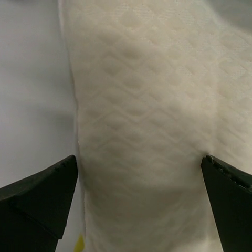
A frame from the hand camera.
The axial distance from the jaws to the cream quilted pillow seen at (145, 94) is 0.02 m.
